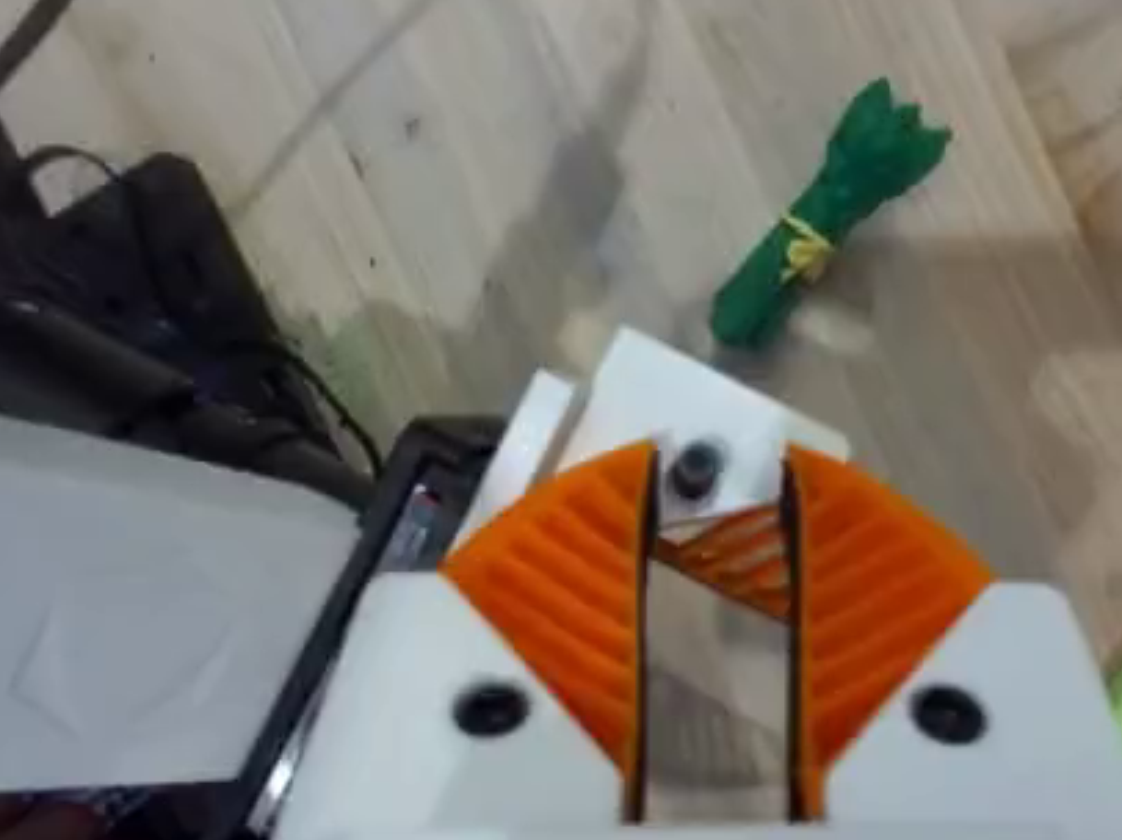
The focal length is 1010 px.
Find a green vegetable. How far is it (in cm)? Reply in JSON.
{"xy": [824, 192], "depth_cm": 33.9}
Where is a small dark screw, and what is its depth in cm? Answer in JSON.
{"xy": [695, 468], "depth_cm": 20.1}
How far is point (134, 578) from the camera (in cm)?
16.7
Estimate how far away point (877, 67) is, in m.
0.348
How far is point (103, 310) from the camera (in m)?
0.406
